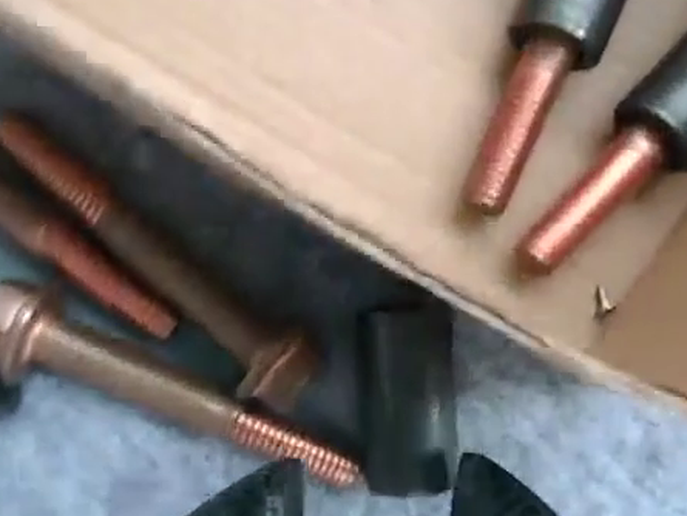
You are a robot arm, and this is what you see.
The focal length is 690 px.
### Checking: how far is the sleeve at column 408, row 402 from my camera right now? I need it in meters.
The camera is separated from the sleeve at column 408, row 402 by 0.126 m.

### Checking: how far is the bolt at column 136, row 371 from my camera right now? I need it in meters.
The camera is separated from the bolt at column 136, row 371 by 0.130 m.

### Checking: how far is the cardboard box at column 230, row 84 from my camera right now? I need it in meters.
The camera is separated from the cardboard box at column 230, row 84 by 0.133 m.

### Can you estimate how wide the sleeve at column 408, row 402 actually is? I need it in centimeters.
The real width of the sleeve at column 408, row 402 is roughly 1.8 cm.

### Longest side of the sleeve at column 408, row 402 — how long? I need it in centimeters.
In the real world, the longest dimension of the sleeve at column 408, row 402 is about 3.4 cm.

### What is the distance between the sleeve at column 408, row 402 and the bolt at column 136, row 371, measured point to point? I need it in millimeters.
Going straight from the sleeve at column 408, row 402 to the bolt at column 136, row 371 covers 51 mm.

